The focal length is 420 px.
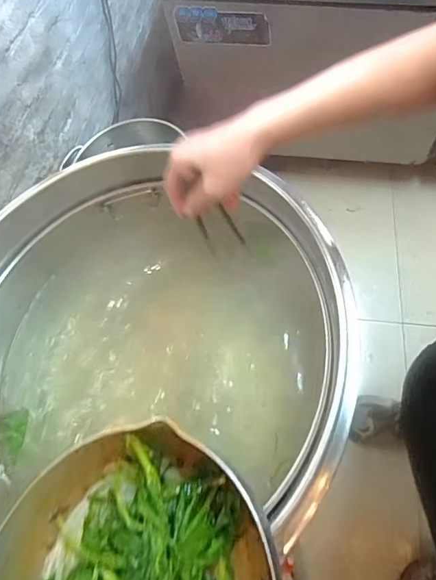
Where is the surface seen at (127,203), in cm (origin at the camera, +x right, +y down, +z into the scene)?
(-14.1, -15.4, 68.4)

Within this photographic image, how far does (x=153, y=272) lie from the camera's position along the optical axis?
2.250 ft

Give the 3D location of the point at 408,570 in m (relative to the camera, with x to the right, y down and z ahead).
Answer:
(0.426, 0.548, 1.114)

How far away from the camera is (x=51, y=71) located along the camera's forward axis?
82.4cm

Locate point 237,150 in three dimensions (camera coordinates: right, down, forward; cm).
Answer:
(1.8, -13.2, 36.4)

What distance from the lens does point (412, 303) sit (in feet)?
4.082

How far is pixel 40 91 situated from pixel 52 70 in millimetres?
58

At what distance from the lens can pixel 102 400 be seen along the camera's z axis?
649mm

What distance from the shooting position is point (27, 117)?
2.624 feet

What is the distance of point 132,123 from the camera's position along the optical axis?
88.5 centimetres

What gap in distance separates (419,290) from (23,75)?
3.810 feet

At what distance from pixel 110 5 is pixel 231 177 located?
88.8 centimetres

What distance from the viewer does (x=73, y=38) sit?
2.779 ft

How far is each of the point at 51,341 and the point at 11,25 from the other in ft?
1.773

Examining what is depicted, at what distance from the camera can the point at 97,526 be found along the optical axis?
0.410m

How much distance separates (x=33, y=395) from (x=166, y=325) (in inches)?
7.25

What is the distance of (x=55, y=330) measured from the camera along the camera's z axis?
691 millimetres
